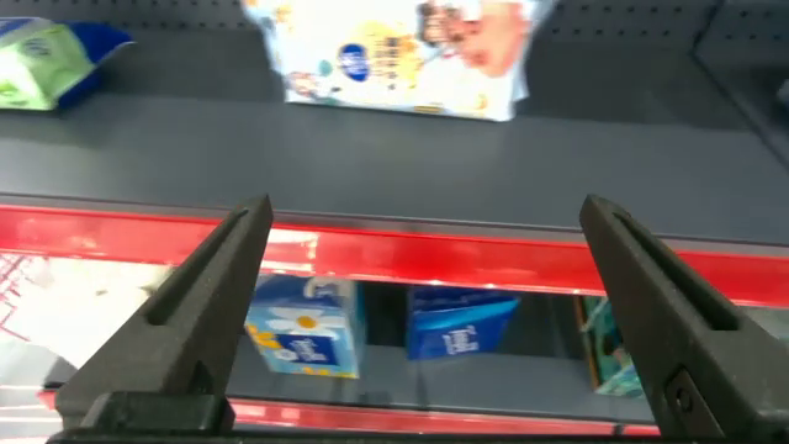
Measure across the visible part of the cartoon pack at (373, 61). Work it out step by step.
Real span ≈ 21.4 cm
Edge pixels: (271, 61), (523, 61)
Span in the image = 523 - 271 = 252 px
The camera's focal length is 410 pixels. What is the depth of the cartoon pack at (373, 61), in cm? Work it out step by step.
Distance from the camera = focal length * real span / span in the image = 410 * 21.4 / 252 = 34.8 cm
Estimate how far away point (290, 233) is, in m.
0.28
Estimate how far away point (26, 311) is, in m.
0.53
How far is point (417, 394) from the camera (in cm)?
61.5
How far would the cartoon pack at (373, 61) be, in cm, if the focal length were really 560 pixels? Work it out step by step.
Distance from the camera = focal length * real span / span in the image = 560 * 21.4 / 252 = 47.6 cm
